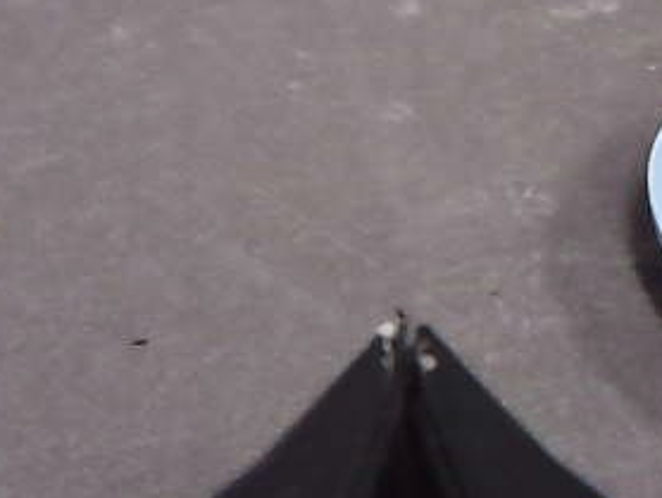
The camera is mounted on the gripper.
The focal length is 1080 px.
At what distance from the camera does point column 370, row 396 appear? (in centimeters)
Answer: 11.0 cm.
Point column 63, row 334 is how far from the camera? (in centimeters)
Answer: 31.5 cm.
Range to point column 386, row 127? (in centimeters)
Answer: 39.4 cm.
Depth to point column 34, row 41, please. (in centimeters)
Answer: 45.7 cm.
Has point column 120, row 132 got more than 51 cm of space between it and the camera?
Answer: No.
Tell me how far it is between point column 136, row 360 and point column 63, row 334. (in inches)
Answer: 1.0 in.
